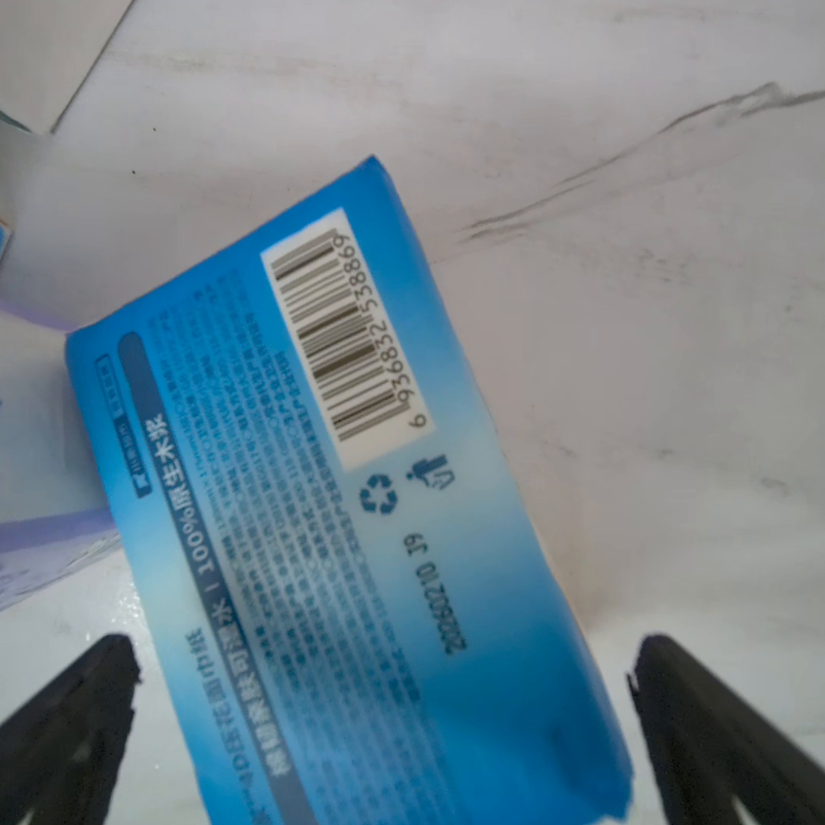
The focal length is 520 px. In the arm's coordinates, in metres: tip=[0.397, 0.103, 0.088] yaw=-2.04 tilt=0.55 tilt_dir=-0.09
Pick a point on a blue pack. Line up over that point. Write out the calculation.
Blue pack: at (386, 688)
Spot straight below the gripper: (390, 658)
Offset right in the picture ≈ -0.001 m
Offset up in the picture ≈ -0.005 m
Picture right, in the arm's axes = (cos(yaw), sin(yaw)) = (cos(-2.04), sin(-2.04)) = (-0.452, -0.892)
Picture up, in the arm's axes = (-sin(yaw), cos(yaw)) = (0.892, -0.452)
Move = offset right * picture right + offset up * picture up = -0.001 * (-0.452, -0.892) + (-0.005) * (0.892, -0.452) = (-0.004, 0.003) m
New position = tip + move = (0.397, 0.103) + (-0.004, 0.003) = (0.393, 0.106) m
Distance to move = sqrt((-0.004)^2 + 0.003^2) = 0.005 m
Already lined up (within 0.02 m)? 0.005 < 0.02, so yes
